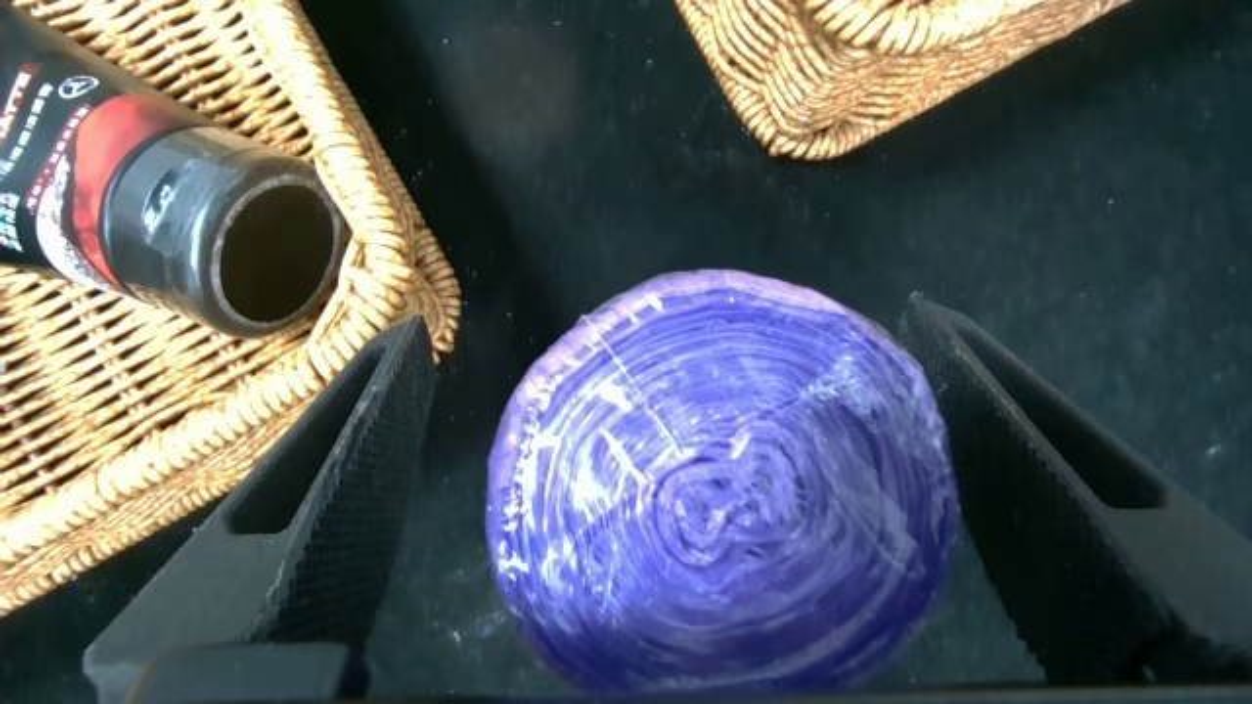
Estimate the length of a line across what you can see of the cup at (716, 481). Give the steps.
True size ≈ 6.3 cm
Endpoints: (487, 484), (952, 478)
Size in pixels = √((952 − 487)² + (484 − 478)²) = 465 px
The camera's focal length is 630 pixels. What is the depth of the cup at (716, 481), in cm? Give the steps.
Depth = focal length × true size ÷ size in pixels = 630 × 6.3 ÷ 465 = 8.5 cm
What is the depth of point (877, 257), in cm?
20.3
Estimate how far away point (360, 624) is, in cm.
8.6
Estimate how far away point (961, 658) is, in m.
0.193
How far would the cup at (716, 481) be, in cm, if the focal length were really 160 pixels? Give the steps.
Depth = focal length × true size ÷ size in pixels = 160 × 6.3 ÷ 465 = 2.2 cm
